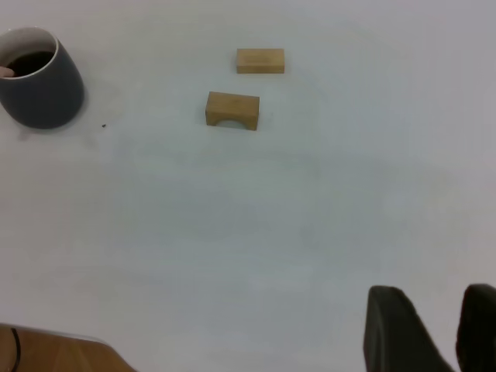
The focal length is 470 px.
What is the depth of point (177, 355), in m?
0.445
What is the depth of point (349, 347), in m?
0.451
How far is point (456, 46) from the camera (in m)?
0.640
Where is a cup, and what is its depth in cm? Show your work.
Pixel: (43, 92)
Edge pixels: (42, 29), (42, 129)
Size in the image = 129 - 29 = 100 px
Physical size ≈ 11.1 cm
Depth = focal length · physical size / size in the image = 470 · 11.1 / 100 = 52.2 cm
